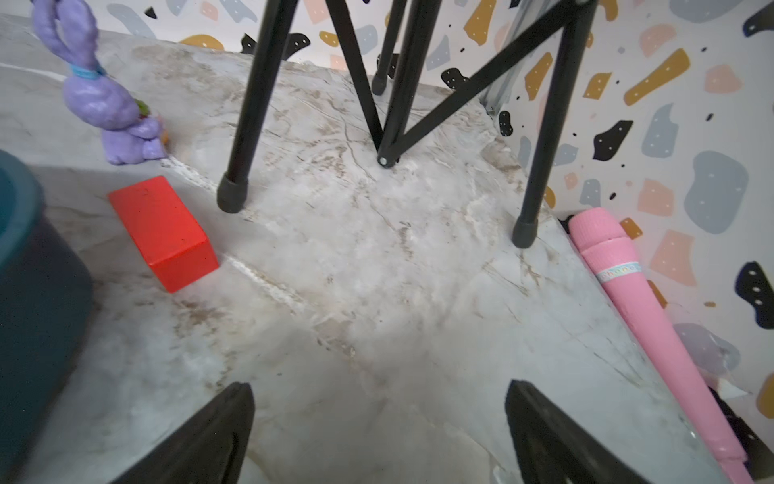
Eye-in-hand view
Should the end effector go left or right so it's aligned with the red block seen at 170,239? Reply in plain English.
From the hand's current position, the red block seen at 170,239 is to the left.
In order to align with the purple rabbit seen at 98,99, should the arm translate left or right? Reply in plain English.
Measured against the claw, the purple rabbit seen at 98,99 lies left.
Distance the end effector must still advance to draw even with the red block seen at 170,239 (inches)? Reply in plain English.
In the pointing direction, the distance still to close between the jaws and the red block seen at 170,239 is 2.5 inches.
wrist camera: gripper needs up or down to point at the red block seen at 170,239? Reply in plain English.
Seen from the hand camera, aiming at the red block seen at 170,239 calls for a shift up.
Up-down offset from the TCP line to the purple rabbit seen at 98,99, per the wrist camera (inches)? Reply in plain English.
To bring the jaws onto the purple rabbit seen at 98,99 vertically in the wrist view, the gripper should travel 3.4 inches up.
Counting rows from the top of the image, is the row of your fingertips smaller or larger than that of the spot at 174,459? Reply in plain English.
The row number is smaller for the fingertips.
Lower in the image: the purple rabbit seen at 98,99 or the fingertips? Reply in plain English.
The fingertips are lower in the image.
